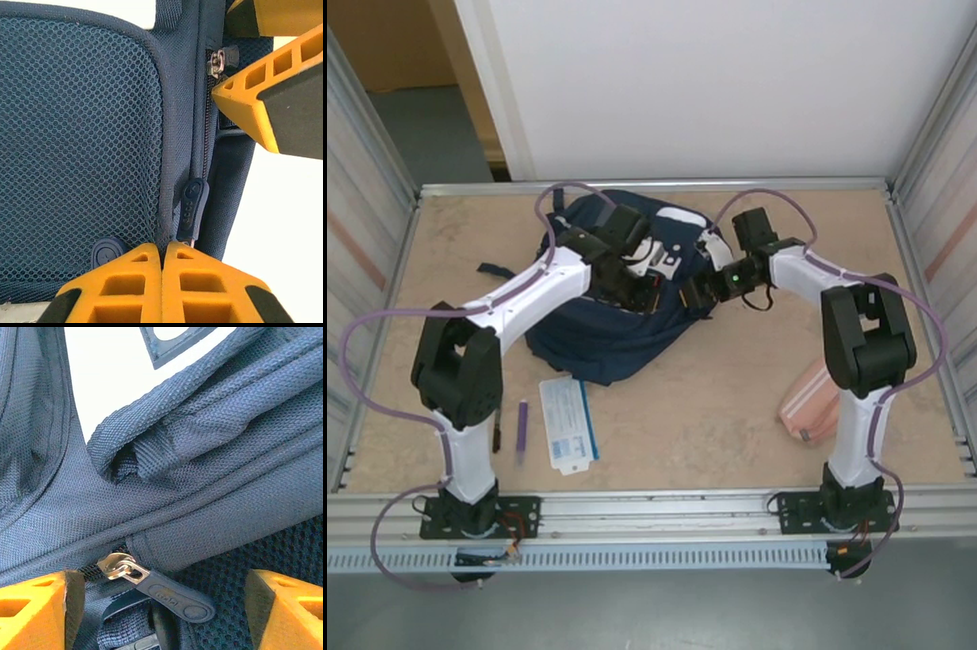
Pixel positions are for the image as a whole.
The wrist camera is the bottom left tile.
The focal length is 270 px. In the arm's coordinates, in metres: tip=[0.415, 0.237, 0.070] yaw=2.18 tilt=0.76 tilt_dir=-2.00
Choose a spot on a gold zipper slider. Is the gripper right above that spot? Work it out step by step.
Gold zipper slider: at (117, 566)
Going straight down, the gripper lands at: (164, 582)
Error right in the picture ≈ -0.014 m
Error up in the picture ≈ 0.006 m
Picture right, in the arm's axes = (cos(yaw), sin(yaw)) = (cos(2.18), sin(2.18)) = (-0.572, 0.820)
Picture up, in the arm's axes = (-sin(yaw), cos(yaw)) = (-0.820, -0.572)
Move = error right · picture right + error up · picture up = -0.014 · (-0.572, 0.820) + 0.006 · (-0.820, -0.572) = (0.003, -0.015) m
Target = tip + move = (0.415, 0.237) + (0.003, -0.015) = (0.418, 0.222) m
Length of the move = √(0.003² + (-0.015)²) = 0.015 m
Lined up (within 0.02 m)? 0.015 < 0.02, so yes
